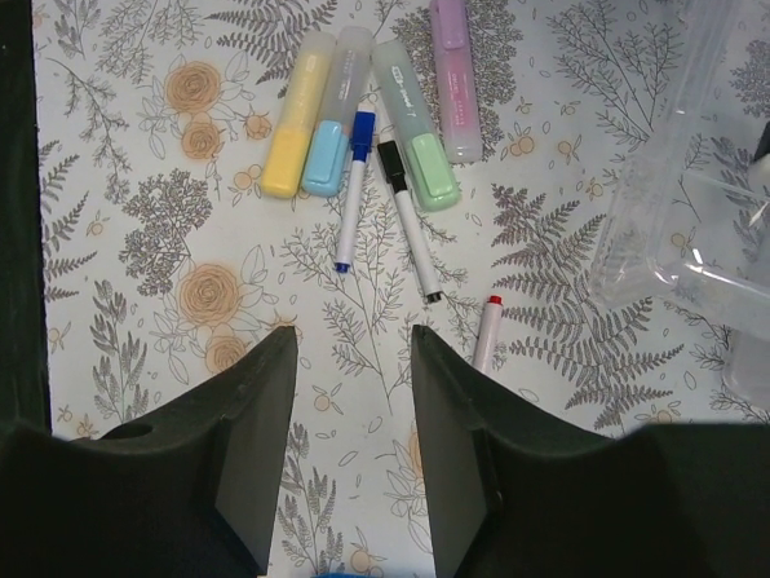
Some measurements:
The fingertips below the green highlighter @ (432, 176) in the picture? yes
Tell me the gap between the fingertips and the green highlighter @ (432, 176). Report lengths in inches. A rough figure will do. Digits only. 7
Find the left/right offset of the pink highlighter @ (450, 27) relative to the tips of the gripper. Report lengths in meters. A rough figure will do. right by 0.06
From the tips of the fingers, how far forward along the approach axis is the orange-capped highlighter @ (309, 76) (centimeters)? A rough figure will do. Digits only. 23
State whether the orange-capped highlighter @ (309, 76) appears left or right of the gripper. left
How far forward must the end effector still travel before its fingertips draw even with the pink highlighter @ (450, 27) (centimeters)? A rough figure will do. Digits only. 25
